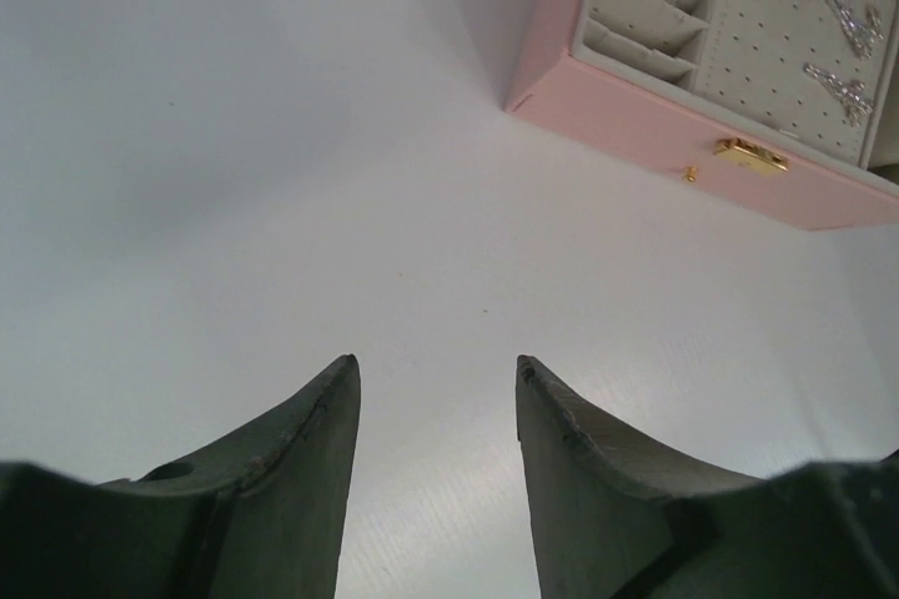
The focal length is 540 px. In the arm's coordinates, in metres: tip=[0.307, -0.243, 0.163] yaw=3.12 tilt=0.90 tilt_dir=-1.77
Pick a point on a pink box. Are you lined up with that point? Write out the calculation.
Pink box: pixel (573, 99)
Spot straight below the gripper: (377, 333)
Offset right in the image ≈ 0.092 m
Offset up in the image ≈ 0.119 m
Image right, in the arm's axes = (cos(yaw), sin(yaw)) = (cos(3.12), sin(3.12)) = (-1.000, 0.022)
Image up, in the arm's axes = (-sin(yaw), cos(yaw)) = (-0.022, -1.000)
Move = offset right * image right + offset up * image up = 0.092 * (-1.000, 0.022) + 0.119 * (-0.022, -1.000) = (-0.095, -0.117) m
Target = tip + move = (0.307, -0.243) + (-0.095, -0.117) = (0.212, -0.360) m
Length of the move = sqrt((-0.095)^2 + (-0.117)^2) = 0.151 m
Lined up (within 0.02 m)? 0.151 >= 0.02, so no
